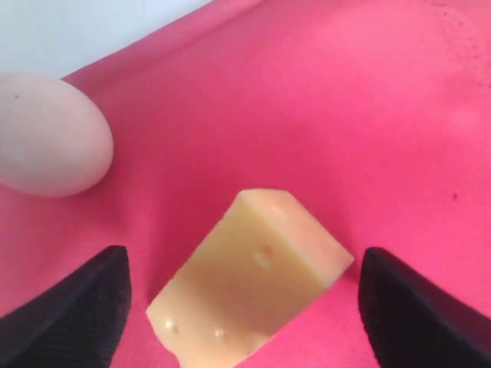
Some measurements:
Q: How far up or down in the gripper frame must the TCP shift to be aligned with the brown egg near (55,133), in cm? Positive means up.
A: 4.0
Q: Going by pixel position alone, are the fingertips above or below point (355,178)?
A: below
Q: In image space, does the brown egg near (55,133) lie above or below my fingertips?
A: above
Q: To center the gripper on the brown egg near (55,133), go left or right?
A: left
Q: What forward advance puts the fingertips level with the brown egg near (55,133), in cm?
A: 1.7
